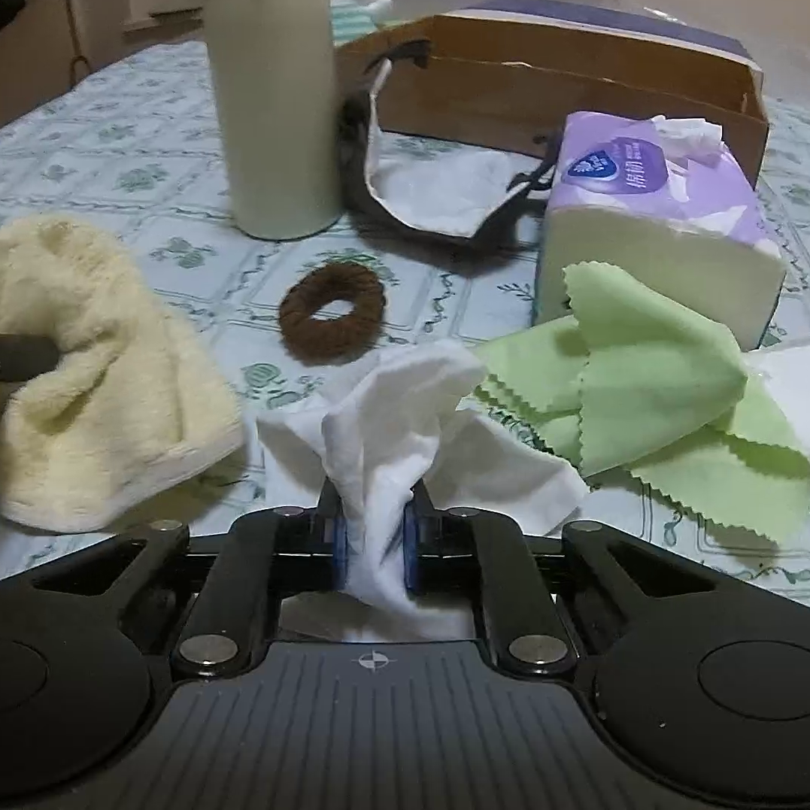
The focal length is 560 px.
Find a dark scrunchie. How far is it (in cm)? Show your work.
Pixel: (313, 339)
Endpoints: (279, 322), (385, 300)
Size in pixels = sqrt((385 - 279)^2 + (322 - 300)^2) = 108 px
Real size: about 4.5 cm
Depth = focal length * real size / size in pixels = 560 * 4.5 / 108 = 23.3 cm
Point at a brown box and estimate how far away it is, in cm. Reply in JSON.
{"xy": [505, 78], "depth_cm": 33.7}
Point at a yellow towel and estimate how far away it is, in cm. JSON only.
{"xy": [138, 411], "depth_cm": 17.1}
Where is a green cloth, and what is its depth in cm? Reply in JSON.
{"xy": [638, 383], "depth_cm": 15.6}
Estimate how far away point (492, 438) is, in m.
0.133
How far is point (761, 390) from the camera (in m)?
0.156
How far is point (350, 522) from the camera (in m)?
0.104
